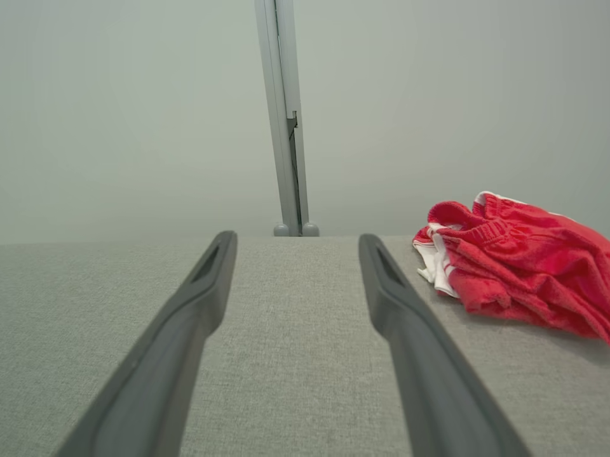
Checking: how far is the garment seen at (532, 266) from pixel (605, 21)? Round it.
57 cm
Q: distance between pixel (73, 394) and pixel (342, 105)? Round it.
60 cm
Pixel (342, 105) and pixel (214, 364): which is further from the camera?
Pixel (342, 105)
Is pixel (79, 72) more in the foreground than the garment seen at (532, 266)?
Nope
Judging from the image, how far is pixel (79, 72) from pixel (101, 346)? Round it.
66 cm
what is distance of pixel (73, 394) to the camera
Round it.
23 cm
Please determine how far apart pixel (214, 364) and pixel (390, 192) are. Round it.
55 cm
